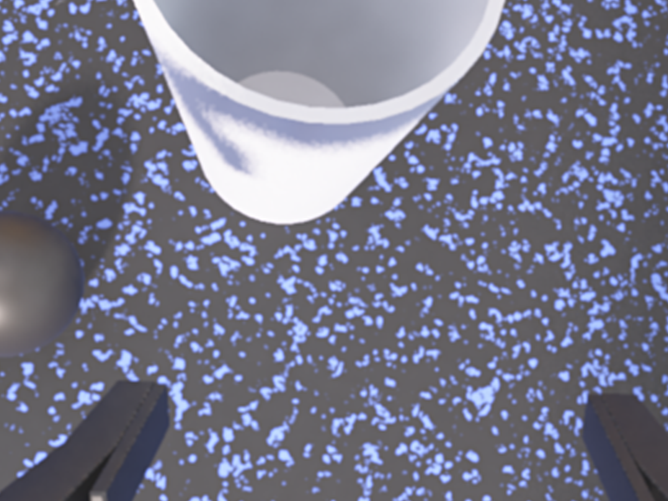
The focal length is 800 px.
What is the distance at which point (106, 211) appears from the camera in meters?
0.252

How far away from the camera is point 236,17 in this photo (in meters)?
0.231

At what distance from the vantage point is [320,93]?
267 mm

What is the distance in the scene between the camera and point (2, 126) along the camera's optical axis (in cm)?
25.4

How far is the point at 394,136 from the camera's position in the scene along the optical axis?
177mm

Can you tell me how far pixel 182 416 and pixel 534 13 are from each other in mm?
189

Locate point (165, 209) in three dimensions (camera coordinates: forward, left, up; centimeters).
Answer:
(25.4, 5.3, 1.3)

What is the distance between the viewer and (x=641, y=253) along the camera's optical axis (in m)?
0.273

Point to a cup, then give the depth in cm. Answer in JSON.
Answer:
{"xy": [309, 13], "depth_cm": 23.7}

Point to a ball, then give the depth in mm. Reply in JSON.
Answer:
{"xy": [4, 283], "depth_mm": 204}

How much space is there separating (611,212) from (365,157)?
12.7 cm

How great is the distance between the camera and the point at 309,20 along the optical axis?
0.240 m

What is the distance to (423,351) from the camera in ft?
0.835

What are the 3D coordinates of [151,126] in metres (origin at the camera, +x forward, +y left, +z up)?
(0.260, 0.059, 0.040)
